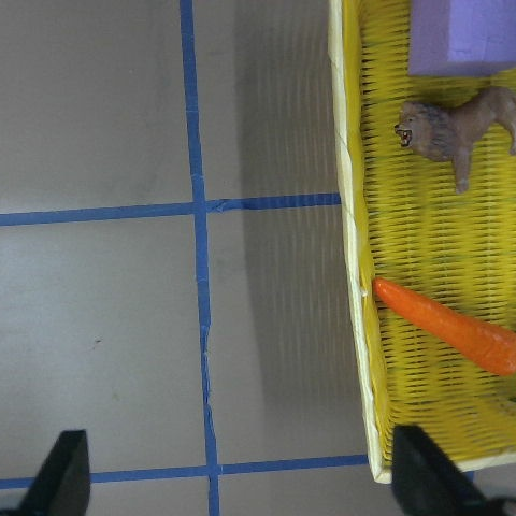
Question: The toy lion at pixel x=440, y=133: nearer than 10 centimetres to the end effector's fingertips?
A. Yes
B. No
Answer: B

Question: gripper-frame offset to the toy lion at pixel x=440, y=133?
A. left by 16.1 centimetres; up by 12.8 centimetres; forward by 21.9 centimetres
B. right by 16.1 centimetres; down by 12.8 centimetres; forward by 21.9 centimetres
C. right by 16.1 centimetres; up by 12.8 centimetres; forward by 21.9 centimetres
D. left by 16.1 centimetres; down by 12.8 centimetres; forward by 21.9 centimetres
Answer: C

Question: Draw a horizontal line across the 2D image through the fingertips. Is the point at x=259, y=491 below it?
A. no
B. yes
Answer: B

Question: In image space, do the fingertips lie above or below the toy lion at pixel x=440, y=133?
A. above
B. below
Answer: B

